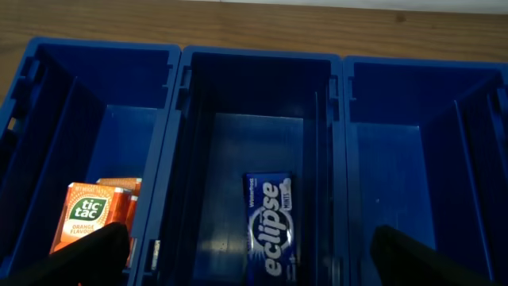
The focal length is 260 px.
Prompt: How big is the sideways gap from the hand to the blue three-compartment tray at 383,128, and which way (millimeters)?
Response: About 110 mm right.

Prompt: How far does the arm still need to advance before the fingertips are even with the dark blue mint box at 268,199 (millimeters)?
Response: 72 mm ahead.

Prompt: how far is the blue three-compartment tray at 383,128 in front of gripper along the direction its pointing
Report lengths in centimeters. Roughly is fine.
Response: Around 13 cm to go.

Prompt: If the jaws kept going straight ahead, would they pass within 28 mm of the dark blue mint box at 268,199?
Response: No.

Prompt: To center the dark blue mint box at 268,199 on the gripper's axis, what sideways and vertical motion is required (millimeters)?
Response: It's 10 mm right and 48 mm down in the gripper's frame.

